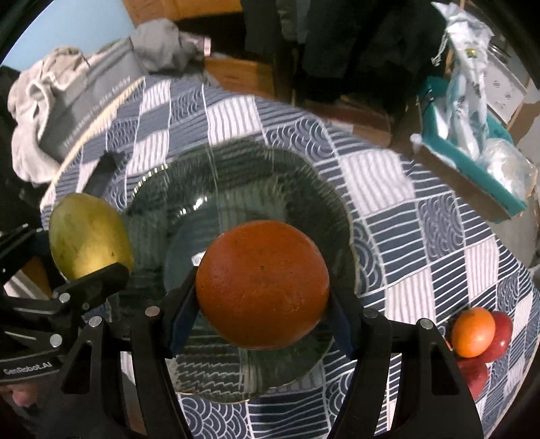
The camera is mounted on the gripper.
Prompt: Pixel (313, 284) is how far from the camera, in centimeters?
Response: 8.5

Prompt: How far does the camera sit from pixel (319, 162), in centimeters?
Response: 21.9

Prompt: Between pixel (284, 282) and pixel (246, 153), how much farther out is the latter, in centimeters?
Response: 15.4

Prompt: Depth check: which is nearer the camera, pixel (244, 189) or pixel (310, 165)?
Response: pixel (310, 165)

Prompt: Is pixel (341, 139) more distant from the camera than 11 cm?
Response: Yes.

